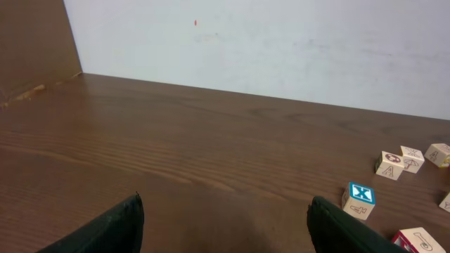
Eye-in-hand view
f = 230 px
1. How much distance separates the camera from the blue block at (361,193)?
A: 28.9 cm B: 42.0 cm
A
2. The gripper must shift which way to line up with the blue block at (361,193), left or right?
A: right B: left
A
